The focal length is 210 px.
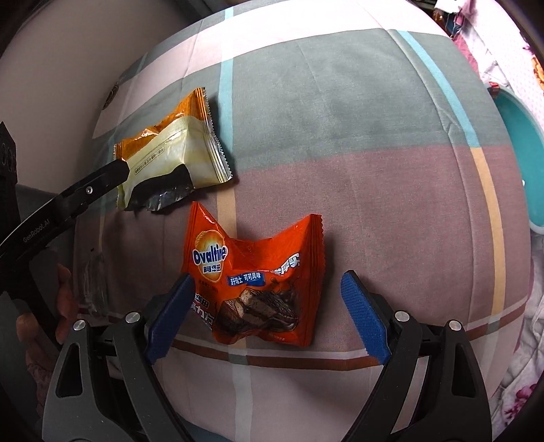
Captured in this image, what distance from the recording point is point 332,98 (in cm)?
14.0

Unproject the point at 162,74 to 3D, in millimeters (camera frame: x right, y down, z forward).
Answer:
(-162, -220, 231)

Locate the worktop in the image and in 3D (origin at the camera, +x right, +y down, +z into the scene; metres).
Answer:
(357, 143), at (0.062, -0.053, 0.130)

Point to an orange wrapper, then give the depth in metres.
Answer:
[258,275], 0.100 metres

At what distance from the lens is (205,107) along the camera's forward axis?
0.16 m

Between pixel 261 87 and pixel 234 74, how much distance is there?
0.05m

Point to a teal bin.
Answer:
(520, 156)

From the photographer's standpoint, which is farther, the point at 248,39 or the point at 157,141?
the point at 248,39

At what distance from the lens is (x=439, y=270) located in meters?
0.10

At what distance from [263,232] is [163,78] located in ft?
0.90

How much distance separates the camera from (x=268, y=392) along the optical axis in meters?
0.12

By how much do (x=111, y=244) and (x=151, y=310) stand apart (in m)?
0.19

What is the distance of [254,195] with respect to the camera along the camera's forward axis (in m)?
0.15

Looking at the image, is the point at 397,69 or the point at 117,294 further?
the point at 117,294

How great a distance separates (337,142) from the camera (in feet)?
0.44

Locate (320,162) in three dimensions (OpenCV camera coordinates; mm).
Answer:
(36, -39, 137)

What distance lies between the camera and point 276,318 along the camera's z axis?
0.10 metres

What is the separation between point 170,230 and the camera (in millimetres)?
170

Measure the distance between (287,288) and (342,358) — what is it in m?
0.07

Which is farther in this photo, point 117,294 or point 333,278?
point 117,294
